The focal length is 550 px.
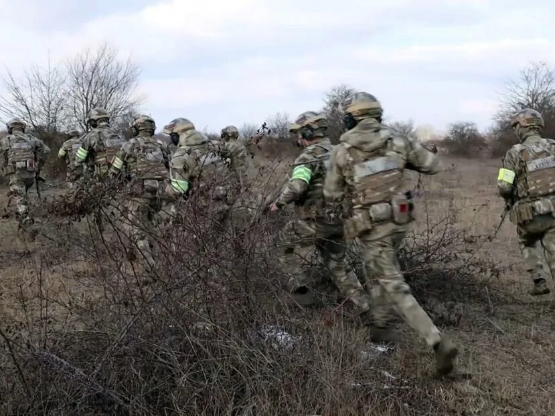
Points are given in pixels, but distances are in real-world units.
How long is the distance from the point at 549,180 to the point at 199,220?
334 cm

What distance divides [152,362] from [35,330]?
4.14 ft

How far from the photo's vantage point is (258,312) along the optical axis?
11.3 feet

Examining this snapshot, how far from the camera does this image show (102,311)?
3336 millimetres

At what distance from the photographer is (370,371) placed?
3.26 meters

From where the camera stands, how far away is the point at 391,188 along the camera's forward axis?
12.3ft

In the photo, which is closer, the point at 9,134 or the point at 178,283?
the point at 178,283

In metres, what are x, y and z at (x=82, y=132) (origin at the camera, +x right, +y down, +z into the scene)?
(-5.51, -2.14, 15.34)

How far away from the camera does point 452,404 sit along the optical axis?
3139mm

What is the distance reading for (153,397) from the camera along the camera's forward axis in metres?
2.91

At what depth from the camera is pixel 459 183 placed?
70.1 feet

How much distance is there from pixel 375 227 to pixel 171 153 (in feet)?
15.4

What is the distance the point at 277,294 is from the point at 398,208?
100 cm

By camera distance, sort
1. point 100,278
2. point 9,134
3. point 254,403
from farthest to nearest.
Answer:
1. point 9,134
2. point 100,278
3. point 254,403

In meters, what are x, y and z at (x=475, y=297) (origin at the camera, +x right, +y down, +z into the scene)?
(1.93, 0.87, 5.39)

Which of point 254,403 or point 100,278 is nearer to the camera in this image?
point 254,403

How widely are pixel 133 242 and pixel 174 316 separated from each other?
21.3 inches

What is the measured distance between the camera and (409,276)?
509 cm

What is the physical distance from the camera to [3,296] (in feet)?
14.5

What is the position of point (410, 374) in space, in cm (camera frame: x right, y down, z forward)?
(82, 103, 341)

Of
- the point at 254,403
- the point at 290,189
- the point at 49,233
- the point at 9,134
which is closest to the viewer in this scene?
the point at 254,403

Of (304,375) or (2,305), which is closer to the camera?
(304,375)

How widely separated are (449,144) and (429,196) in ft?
91.3
